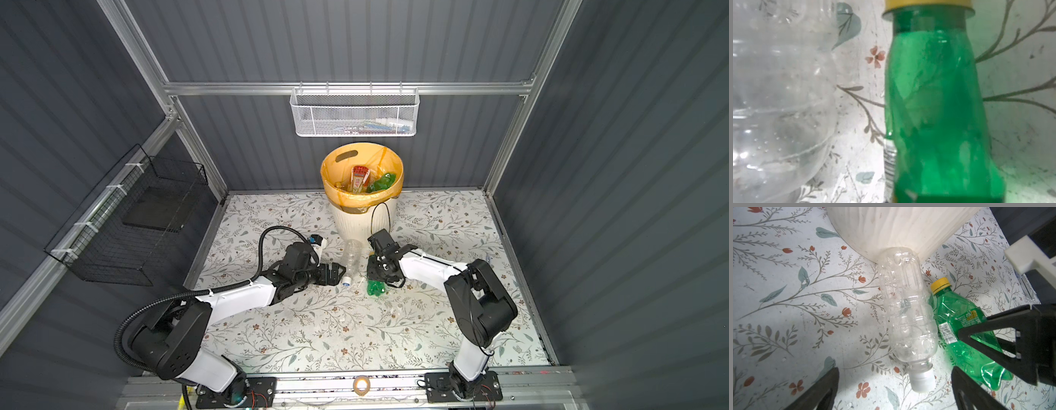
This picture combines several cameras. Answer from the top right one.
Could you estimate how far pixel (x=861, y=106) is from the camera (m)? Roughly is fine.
0.15 meters.

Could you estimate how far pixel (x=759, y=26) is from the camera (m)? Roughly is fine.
0.10 meters.

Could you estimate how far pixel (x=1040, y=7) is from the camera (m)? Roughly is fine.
0.09 meters.

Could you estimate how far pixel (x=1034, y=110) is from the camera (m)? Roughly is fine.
0.10 meters.

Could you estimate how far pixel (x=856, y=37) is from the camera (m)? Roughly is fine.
0.14 meters.

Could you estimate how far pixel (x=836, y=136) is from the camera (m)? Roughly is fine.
0.16 meters.

